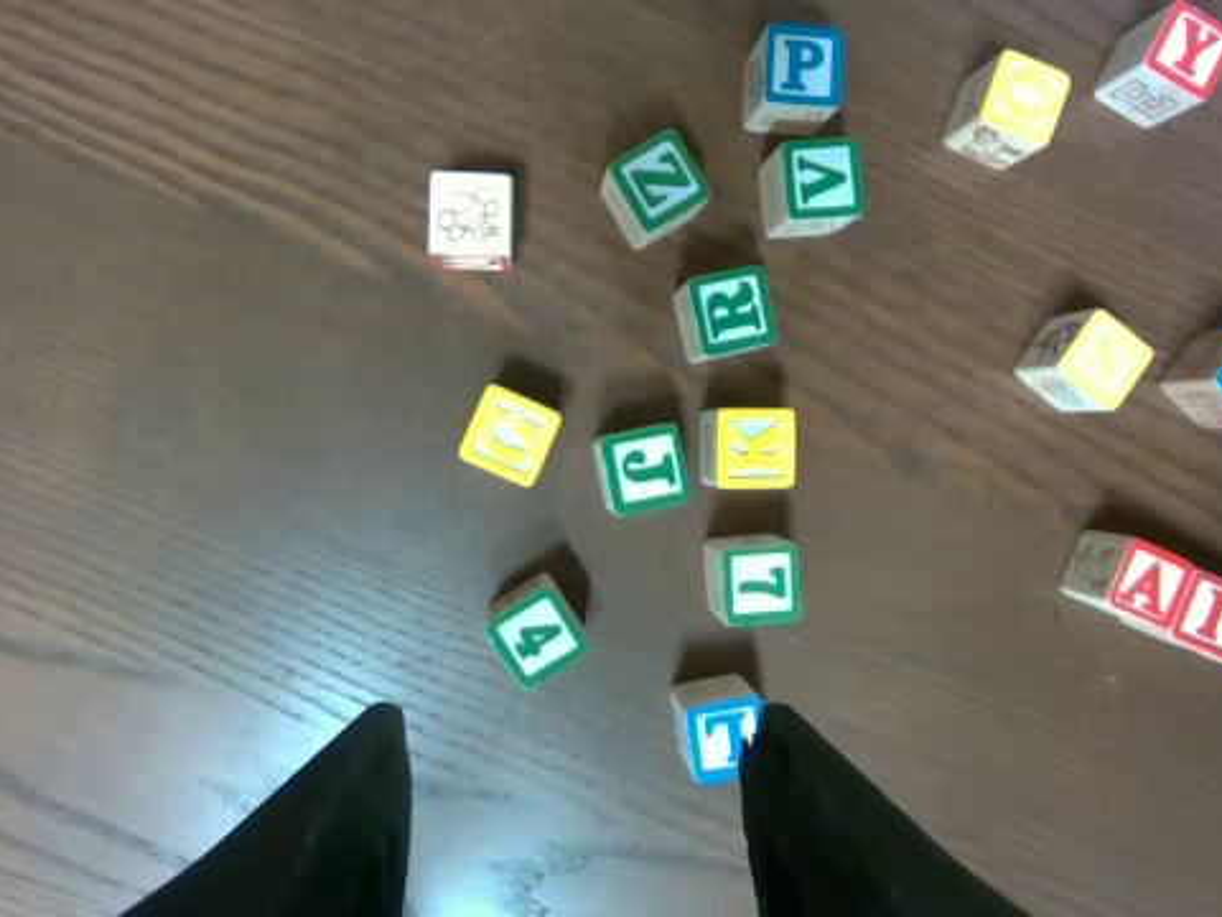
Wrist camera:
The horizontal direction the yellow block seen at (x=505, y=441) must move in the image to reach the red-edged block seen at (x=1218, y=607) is right.
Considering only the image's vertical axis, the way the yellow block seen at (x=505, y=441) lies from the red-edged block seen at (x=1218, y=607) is up.
